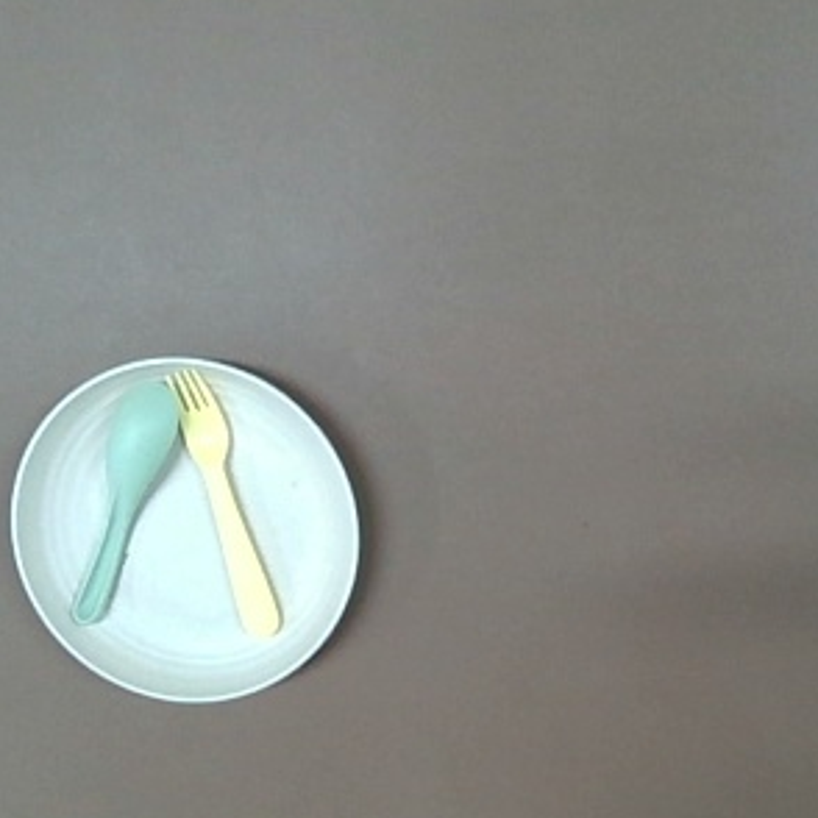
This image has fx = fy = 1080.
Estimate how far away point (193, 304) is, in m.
0.609
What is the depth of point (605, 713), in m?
0.649
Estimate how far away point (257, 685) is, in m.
0.632
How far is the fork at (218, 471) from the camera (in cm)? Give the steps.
Actual span ≈ 15.9 cm
Edge pixels: (187, 371), (269, 635)
Span in pixels = √((269 − 187)² + (635 − 371)²) = 276 px
Depth = focal length × actual span ÷ span in pixels = 1080 × 15.9 ÷ 276 = 62.2 cm
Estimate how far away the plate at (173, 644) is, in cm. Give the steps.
Actual span ≈ 19.9 cm
Edge pixels: (12, 530), (357, 530)
Span in pixels = 357 − 12 = 345 px
Depth = focal length × actual span ÷ span in pixels = 1080 × 19.9 ÷ 345 = 62.3 cm
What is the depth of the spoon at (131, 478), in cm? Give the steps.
Actual span ≈ 15.0 cm
Edge pixels: (90, 622), (159, 381)
Span in pixels = √((159 − 90)² + (622 − 381)²) = 251 px
Depth = focal length × actual span ÷ span in pixels = 1080 × 15.0 ÷ 251 = 64.5 cm
